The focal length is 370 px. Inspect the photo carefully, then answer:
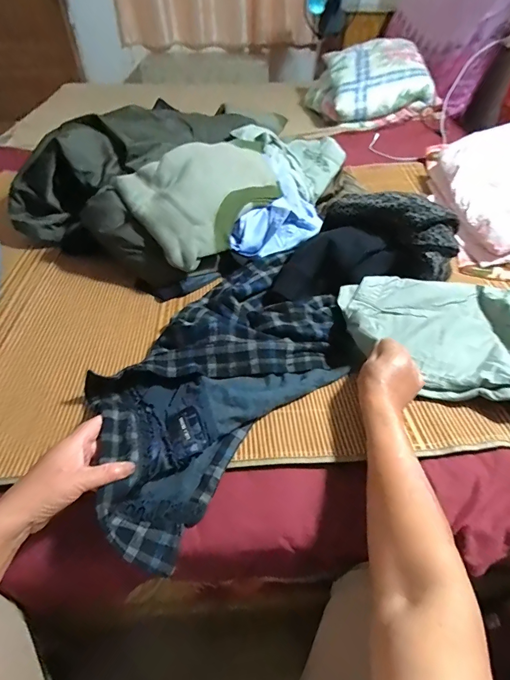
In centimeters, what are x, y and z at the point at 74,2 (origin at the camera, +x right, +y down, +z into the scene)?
(-99.5, -186.1, 202.4)

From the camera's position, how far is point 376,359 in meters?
0.53

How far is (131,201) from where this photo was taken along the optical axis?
2.346ft

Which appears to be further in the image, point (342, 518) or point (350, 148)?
point (350, 148)

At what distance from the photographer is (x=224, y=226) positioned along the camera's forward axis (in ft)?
2.35

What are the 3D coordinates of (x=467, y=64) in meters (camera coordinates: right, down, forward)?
(0.735, -0.952, 1.270)

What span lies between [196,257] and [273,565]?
1.686ft

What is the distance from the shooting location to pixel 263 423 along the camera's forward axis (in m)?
0.53

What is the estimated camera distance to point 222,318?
2.029 ft

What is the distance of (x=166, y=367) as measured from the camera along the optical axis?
0.56 m

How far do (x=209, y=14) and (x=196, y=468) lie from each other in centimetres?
265.2

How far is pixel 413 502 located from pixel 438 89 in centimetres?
163.6

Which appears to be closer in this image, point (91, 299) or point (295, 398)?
point (295, 398)

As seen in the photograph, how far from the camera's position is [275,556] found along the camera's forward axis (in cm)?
45.0

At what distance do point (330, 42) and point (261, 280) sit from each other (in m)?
1.90

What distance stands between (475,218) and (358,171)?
40.8 centimetres

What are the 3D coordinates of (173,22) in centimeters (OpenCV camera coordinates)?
(-47.3, -184.6, 213.7)

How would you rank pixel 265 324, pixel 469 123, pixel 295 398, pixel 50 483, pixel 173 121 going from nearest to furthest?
pixel 50 483
pixel 295 398
pixel 265 324
pixel 173 121
pixel 469 123

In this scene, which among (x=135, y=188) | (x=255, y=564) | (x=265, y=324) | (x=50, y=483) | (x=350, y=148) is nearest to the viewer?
(x=50, y=483)

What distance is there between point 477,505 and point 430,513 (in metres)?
0.16

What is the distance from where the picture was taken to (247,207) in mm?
747

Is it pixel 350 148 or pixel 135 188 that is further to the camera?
pixel 350 148

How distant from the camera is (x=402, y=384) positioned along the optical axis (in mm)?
511
